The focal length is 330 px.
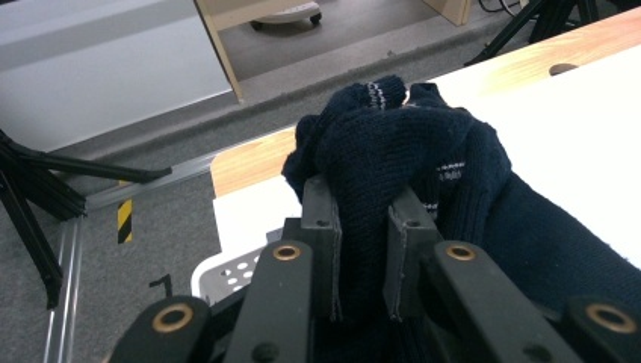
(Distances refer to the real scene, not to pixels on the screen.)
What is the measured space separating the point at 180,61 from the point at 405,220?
1378 mm

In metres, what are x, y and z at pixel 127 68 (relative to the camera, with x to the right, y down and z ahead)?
(-0.701, -0.410, 1.190)

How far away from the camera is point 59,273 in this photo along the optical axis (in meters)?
1.067

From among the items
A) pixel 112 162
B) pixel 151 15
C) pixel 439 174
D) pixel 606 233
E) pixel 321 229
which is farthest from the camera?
pixel 112 162

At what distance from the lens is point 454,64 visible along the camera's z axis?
1.495 m

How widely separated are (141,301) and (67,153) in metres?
0.744

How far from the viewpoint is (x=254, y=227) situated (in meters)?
0.371

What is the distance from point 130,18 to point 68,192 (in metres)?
0.651

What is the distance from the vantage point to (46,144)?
4.134ft

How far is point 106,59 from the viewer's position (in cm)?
114.1

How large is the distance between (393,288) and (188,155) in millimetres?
1373

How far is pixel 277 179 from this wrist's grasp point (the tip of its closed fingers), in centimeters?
30.4

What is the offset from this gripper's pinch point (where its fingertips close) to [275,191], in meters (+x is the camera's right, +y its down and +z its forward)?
(-0.063, 0.006, 0.286)

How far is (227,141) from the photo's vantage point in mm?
1355

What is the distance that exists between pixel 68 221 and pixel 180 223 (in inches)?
17.90

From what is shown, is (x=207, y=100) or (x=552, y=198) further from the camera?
(x=207, y=100)

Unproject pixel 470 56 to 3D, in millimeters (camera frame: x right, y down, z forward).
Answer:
(706, -577, 1515)

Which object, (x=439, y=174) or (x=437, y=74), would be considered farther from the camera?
(x=437, y=74)

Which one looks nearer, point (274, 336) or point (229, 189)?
point (274, 336)

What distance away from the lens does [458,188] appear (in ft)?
0.400

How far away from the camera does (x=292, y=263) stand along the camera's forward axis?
0.220 ft

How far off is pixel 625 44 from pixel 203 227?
1134mm

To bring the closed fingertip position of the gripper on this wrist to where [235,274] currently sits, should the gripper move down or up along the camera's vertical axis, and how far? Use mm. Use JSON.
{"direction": "down", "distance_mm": 72}

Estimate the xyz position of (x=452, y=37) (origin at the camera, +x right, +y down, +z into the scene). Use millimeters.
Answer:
(644, -693, 1569)

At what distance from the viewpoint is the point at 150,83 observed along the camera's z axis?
1.263 meters

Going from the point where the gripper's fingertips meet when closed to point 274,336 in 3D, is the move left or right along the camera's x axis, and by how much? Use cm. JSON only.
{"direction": "left", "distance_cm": 1.8}

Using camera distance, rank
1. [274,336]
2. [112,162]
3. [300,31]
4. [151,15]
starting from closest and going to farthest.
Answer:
[274,336]
[151,15]
[112,162]
[300,31]
